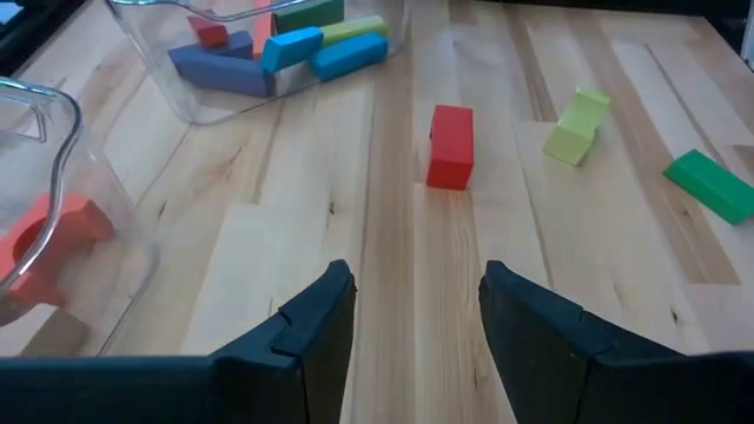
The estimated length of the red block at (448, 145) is 6.5 centimeters.
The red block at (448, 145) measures 3.0 centimeters across.
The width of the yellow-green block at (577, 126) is 3.0 centimeters.
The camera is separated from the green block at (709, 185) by 28.5 centimeters.
